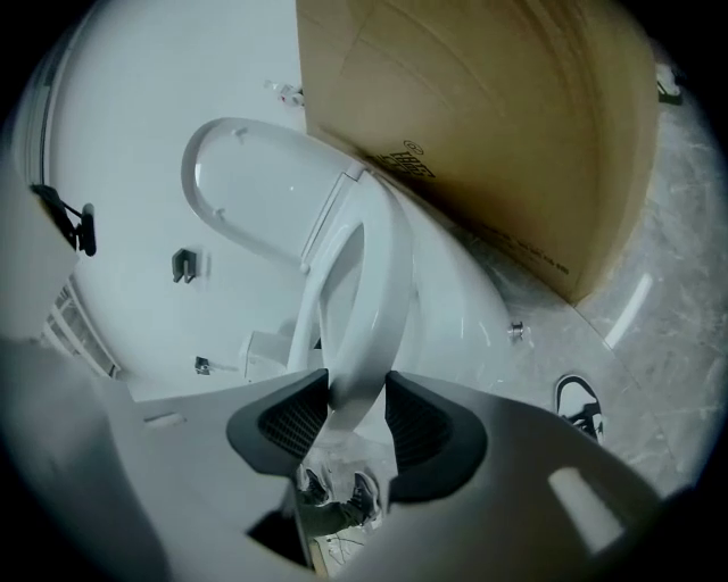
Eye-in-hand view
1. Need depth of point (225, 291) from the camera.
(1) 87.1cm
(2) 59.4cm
1
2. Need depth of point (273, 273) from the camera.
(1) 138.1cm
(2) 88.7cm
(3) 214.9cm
2
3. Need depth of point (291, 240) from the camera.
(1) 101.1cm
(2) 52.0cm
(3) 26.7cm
2
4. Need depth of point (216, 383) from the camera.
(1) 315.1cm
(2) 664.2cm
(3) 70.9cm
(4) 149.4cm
4
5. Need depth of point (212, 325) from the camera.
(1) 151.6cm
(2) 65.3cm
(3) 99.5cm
3
